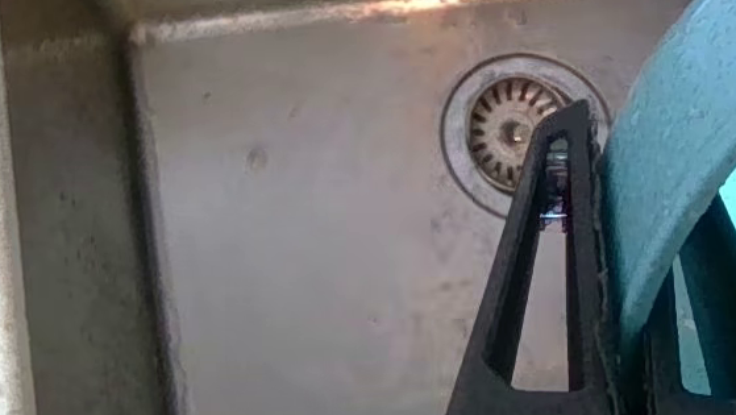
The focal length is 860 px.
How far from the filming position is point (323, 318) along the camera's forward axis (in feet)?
1.717

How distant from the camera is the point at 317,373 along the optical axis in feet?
1.691

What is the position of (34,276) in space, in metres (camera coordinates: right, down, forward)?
(-0.114, 0.023, 0.324)

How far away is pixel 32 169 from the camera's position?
0.340m

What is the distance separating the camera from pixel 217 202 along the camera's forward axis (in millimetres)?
537

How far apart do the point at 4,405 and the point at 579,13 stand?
0.425 meters

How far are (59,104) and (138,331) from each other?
0.134m

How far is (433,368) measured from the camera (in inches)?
20.33

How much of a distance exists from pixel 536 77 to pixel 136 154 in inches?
9.97

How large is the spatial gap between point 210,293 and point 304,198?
0.255 ft

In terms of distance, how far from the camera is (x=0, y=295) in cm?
30.3

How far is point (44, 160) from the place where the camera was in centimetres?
35.7

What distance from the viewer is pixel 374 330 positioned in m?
0.521

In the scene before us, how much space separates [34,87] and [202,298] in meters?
0.196

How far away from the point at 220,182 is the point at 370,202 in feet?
0.296

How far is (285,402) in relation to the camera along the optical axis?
51.1cm

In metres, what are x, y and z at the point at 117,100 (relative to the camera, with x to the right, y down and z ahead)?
(-0.137, -0.061, 0.509)

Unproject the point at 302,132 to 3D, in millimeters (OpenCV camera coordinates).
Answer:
(-39, -47, 547)
